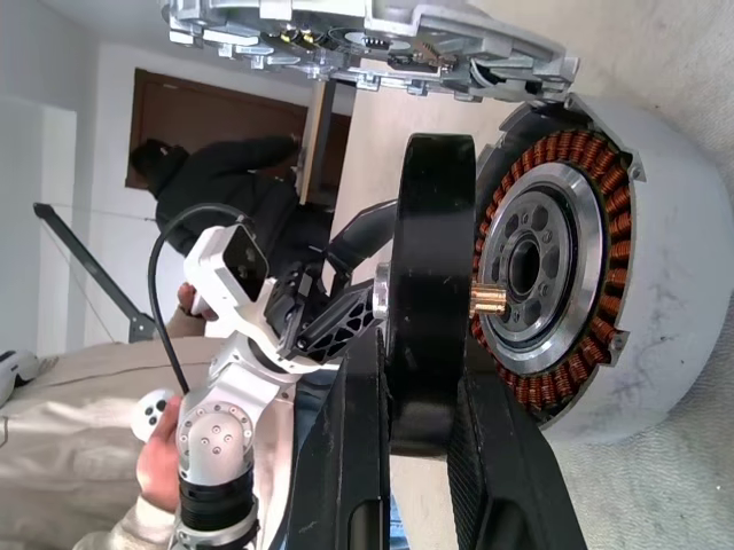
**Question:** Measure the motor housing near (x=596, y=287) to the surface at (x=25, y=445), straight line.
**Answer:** I get 75.9 cm.

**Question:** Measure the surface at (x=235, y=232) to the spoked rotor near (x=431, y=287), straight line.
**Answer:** I get 21.5 cm.

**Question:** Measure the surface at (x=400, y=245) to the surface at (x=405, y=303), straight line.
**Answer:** I get 0.9 cm.

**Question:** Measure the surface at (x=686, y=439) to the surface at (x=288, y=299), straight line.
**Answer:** I get 19.8 cm.

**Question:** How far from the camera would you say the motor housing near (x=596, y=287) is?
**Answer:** The depth is 10.9 cm.

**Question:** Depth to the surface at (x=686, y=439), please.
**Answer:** Looks like 10.8 cm.

